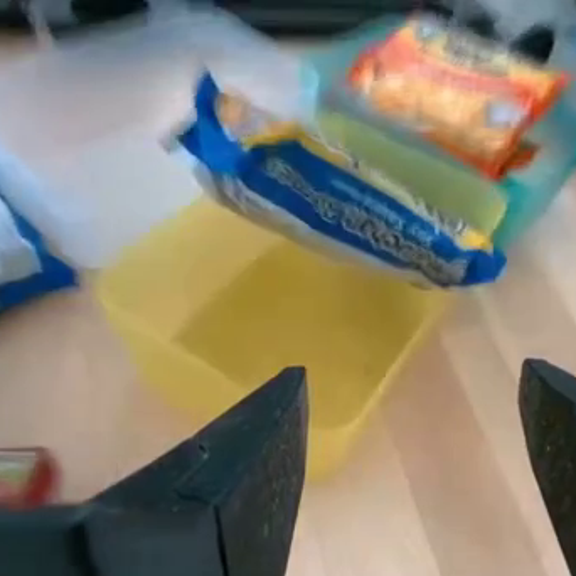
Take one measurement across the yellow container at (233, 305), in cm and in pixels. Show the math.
Actual size ≈ 14.4 cm
Opposite edges: (119, 257), (384, 387)
Apparent size = √((384 − 119)² + (387 − 257)²) = 295 px
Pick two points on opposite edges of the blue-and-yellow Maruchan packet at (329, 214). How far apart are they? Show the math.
Actual size ≈ 3.7 cm
Opposite edges: (313, 245), (358, 162)
Apparent size = √((358 − 313)² + (245 − 162)²) = 94 px
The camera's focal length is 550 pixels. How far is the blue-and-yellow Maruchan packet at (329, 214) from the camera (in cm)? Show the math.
Distance from the camera = focal length × actual size / apparent size = 550 × 3.7 / 94 = 21.6 cm
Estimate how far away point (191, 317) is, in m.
0.297
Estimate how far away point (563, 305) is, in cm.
35.0
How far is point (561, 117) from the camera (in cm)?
36.5
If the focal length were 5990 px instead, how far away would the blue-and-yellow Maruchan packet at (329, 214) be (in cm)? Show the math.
Distance from the camera = focal length × actual size / apparent size = 5990 × 3.7 / 94 = 235.8 cm
